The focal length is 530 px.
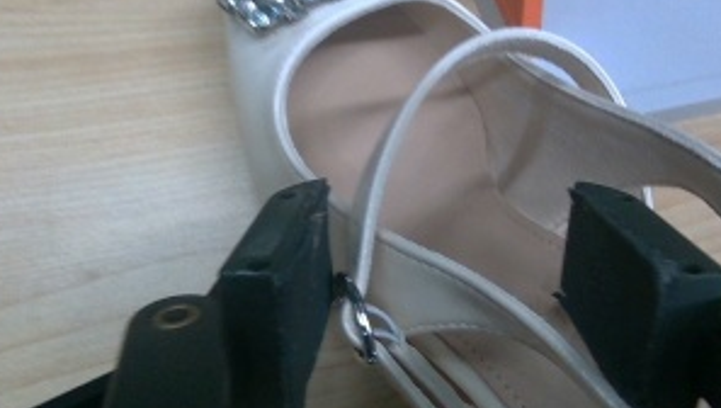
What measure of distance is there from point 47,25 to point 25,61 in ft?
0.050

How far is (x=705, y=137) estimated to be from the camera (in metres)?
0.186

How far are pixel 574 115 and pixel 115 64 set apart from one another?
0.145m

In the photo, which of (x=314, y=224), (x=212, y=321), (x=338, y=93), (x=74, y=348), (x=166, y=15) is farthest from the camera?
(x=166, y=15)

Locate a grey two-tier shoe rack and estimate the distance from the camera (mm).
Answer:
(710,25), 197 mm

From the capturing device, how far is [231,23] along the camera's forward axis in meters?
0.148

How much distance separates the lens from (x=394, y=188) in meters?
0.163

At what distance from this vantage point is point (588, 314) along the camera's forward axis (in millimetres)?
89

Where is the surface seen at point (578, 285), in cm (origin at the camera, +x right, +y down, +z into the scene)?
(4.0, 1.5, 9.2)

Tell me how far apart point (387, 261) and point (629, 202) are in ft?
0.143

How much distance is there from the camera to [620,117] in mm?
100

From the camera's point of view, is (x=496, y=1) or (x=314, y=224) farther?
(x=496, y=1)

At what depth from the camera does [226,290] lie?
0.240ft

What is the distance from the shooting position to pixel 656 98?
0.593 ft

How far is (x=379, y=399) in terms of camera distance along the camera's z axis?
14.5 centimetres

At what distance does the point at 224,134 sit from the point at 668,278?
0.138 metres

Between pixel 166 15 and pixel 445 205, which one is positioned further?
pixel 166 15

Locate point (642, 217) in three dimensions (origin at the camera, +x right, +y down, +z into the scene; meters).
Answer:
(0.046, 0.002, 0.083)
